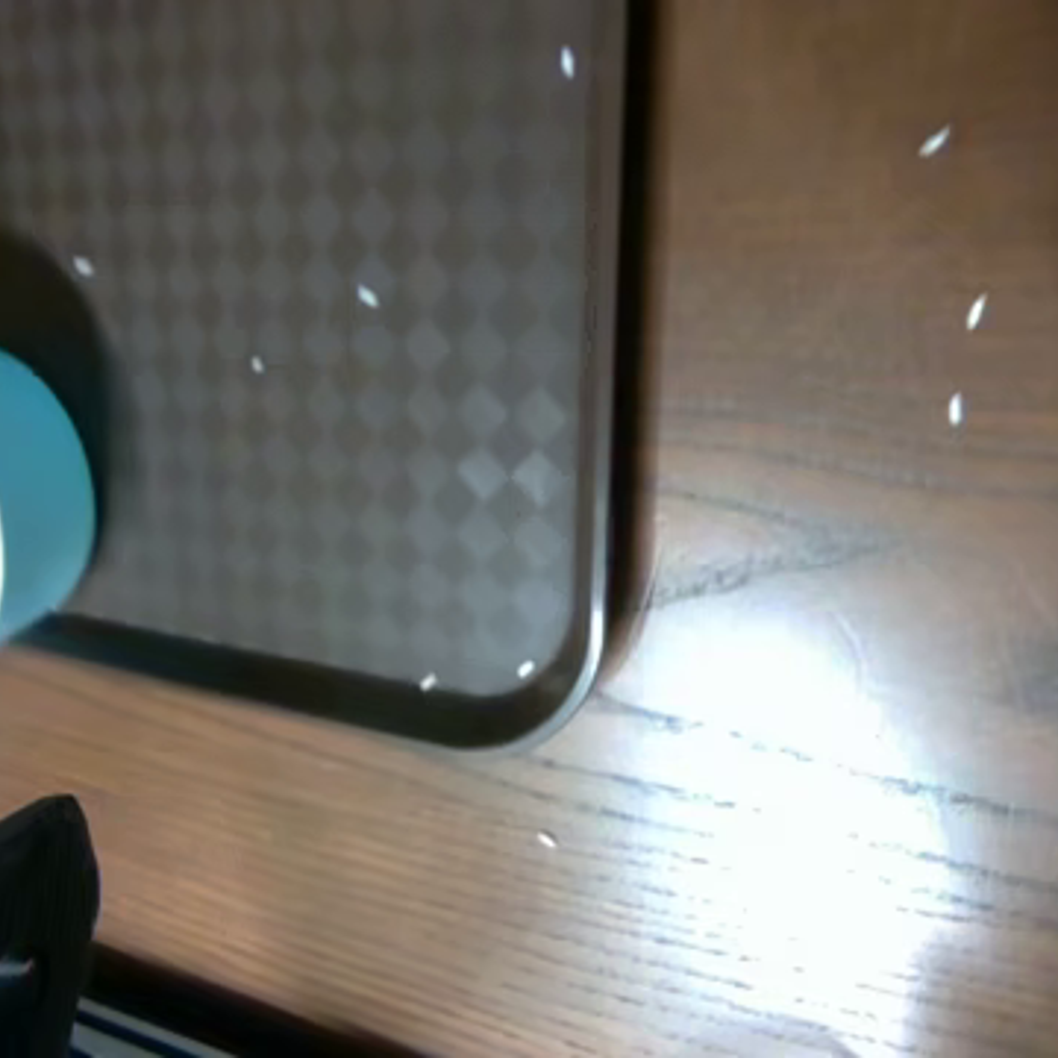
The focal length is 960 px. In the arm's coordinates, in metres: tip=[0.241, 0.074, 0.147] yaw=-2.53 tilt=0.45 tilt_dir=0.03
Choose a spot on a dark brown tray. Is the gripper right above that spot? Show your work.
Dark brown tray: pixel (280, 218)
Going straight down, the gripper lands at: (828, 552)
Gap right in the image ~ -0.162 m
Gap up in the image ~ 0.088 m
Image right, in the arm's axes = (cos(yaw), sin(yaw)) = (cos(-2.53), sin(-2.53)) = (-0.819, -0.574)
Image up, in the arm's axes = (-sin(yaw), cos(yaw)) = (0.574, -0.819)
Move = gap right * image right + gap up * image up = -0.162 * (-0.819, -0.574) + 0.088 * (0.574, -0.819) = (0.183, 0.021) m
Target = tip + move = (0.241, 0.074) + (0.183, 0.021) = (0.424, 0.095) m
Length of the move = sqrt(0.183**2 + 0.021**2) = 0.184 m
Lined up (within 0.02 m)? 0.184 >= 0.02, so no
